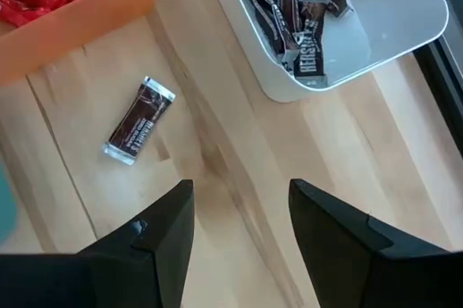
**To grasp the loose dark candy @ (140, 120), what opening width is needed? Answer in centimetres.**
2.6 cm.

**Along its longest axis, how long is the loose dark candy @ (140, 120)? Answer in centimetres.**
7.6 cm.

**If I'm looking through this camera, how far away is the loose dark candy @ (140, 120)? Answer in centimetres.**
25.1 cm.

